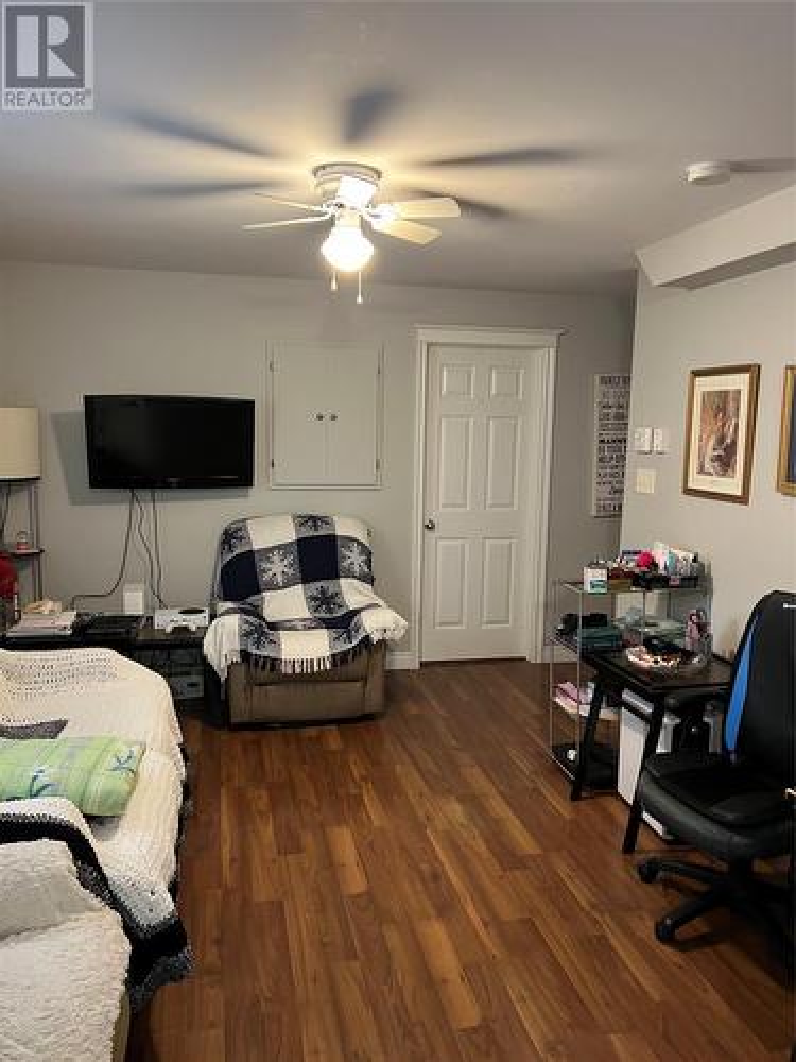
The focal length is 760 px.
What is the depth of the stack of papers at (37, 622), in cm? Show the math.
Opposite edges: (11, 627), (74, 623)
Actual span: about 31.8 cm
Span in pixels = sqrt((74 - 11)^2 + (627 - 623)^2) = 63 px
Distance = focal length * actual span / span in pixels = 760 * 31.8 / 63 = 383.6 cm
